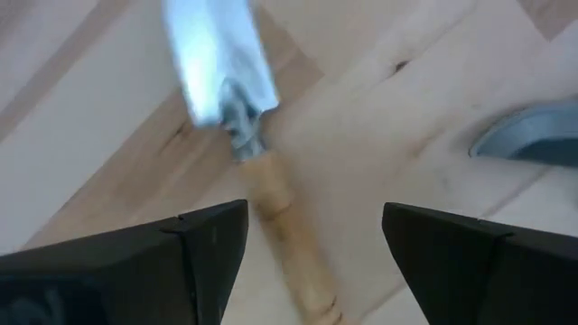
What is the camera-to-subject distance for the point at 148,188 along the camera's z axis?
12.3 centimetres

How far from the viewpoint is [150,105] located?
117mm

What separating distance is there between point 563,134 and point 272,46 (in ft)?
0.385

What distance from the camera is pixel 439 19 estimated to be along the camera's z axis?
0.113 meters

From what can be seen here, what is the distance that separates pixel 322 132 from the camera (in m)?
0.118

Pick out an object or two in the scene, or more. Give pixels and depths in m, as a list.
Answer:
- wooden handle [284,236]: 0.117 m

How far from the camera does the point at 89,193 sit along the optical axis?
0.123 metres

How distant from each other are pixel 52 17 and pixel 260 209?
106 mm

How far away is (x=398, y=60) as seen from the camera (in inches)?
4.52

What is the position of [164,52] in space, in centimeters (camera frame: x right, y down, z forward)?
(-4.8, -4.3, 11.3)

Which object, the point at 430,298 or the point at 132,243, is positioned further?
the point at 430,298

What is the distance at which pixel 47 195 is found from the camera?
124 mm

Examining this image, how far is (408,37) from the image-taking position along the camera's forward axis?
0.372 feet

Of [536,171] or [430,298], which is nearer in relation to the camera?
[430,298]

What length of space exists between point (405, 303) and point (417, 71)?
10.1 centimetres

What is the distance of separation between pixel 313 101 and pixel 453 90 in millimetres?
56

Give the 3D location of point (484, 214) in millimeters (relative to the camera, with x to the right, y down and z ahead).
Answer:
(84, 22, 126)
